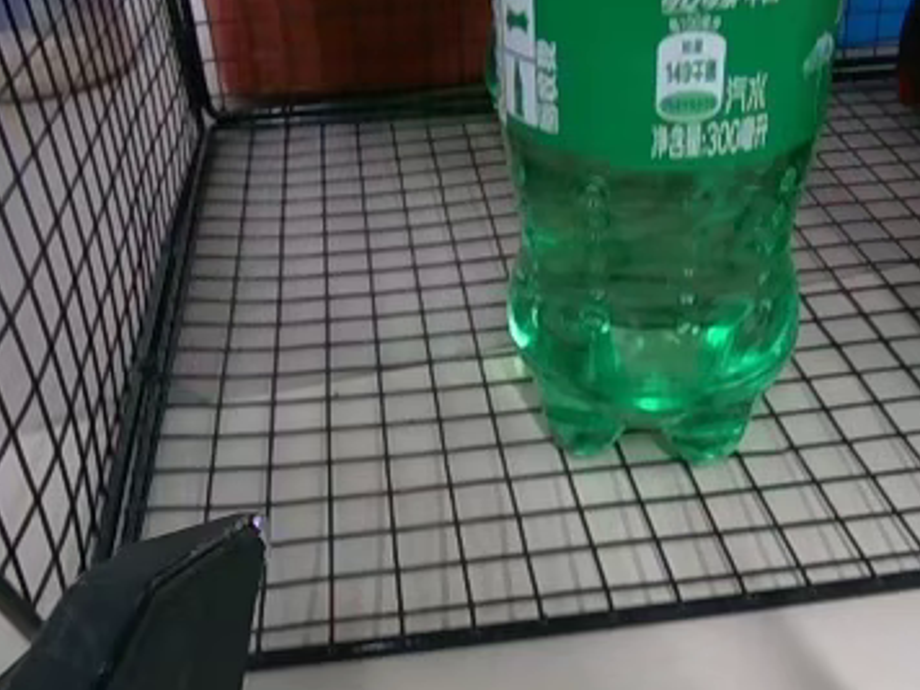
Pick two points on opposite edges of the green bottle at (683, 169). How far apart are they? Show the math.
True size ≈ 5.2 cm
Edge pixels: (512, 169), (805, 169)
Size in the image = 805 - 512 = 293 px
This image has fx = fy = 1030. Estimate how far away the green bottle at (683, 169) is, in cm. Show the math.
Depth = focal length × true size / size in the image = 1030 × 5.2 / 293 = 18.3 cm
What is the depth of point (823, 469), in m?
0.224
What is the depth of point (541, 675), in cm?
18.8
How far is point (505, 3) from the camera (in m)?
0.169
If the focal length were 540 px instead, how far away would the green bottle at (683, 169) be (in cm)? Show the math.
Depth = focal length × true size / size in the image = 540 × 5.2 / 293 = 9.6 cm
